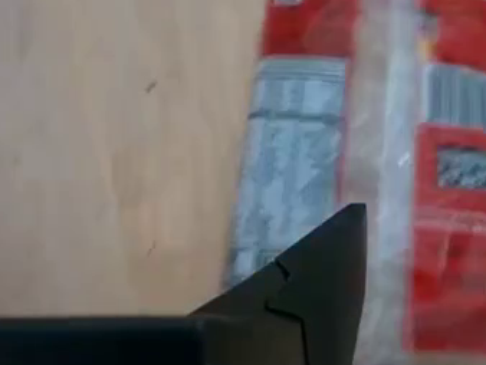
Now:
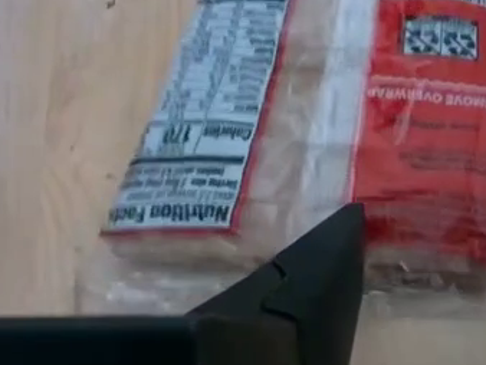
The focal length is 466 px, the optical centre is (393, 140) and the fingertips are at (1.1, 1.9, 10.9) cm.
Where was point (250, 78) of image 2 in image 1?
[316, 204]
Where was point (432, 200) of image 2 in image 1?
[461, 315]
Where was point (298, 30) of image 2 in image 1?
[352, 156]
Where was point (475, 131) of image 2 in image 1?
out of view
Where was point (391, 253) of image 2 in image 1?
[434, 356]
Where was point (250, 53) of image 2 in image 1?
[313, 178]
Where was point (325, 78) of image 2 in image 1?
[379, 207]
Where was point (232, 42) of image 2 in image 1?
[295, 165]
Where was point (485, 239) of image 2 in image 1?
out of view
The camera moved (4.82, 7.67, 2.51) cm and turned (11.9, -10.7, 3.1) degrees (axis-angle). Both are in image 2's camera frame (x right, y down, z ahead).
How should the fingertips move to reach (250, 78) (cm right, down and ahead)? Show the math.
In image 1: (316, 204)
Lens distortion: small
Corrected for the turn = (316, 204) rotated by (-11.9, 10.7, -3.1) degrees = (409, 308)
Shift in y = 308 - 78 = 230 px
Pixels from centre = 308 - 140 = 168 px
Depth = (focal length * move down - pixels from centre * move ahead) / shift = (466 * 7.67 - 168 * 2.51) / 230 = (3574.22 - 421.68) / 230 = 3152.54 / 230 = 13.7 cm
Right of the camera = (x - centre x) * depth / focal length = (250 - 393) * 13.7 / 466 = -4.2 cm
Down from the camera = (y - centre y) * depth / focal length = (78 - 140) * 13.7 / 466 = -1.8 cm
From the fingertips = (right, down, depth) - fingertips = (-4.2, -1.8, 13.7) - (1.1, 1.9, 10.9) = (-5.3, -3.7, 2.8) cm
Is that point where the fingertips would close? no
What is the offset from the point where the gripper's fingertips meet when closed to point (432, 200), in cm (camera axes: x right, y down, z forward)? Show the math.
In image 1: (461, 315)
Lens distortion: small
Corrected for the turn = (461, 315) rotated by (-11.9, 10.7, -3.1) degrees = (581, 443)
Shift in y = 443 - 200 = 243 px
Pixels from centre = 443 - 140 = 303 px
Depth = (focal length * move down - pixels from centre * move ahead) / shift = (466 * 7.67 - 303 * 2.51) / 243 = (3574.22 - 760.53) / 243 = 2813.69 / 243 = 11.6 cm
Right of the camera = (x - centre x) * depth / focal length = (432 - 393) * 11.6 / 466 = 1.0 cm
Down from the camera = (y - centre y) * depth / focal length = (200 - 140) * 11.6 / 466 = 1.5 cm
From the fingertips = (right, down, depth) - fingertips = (1.0, 1.5, 11.6) - (1.1, 1.9, 10.9) = (-0.1, -0.4, 0.7) cm
Is that point where the fingertips would close? maybe
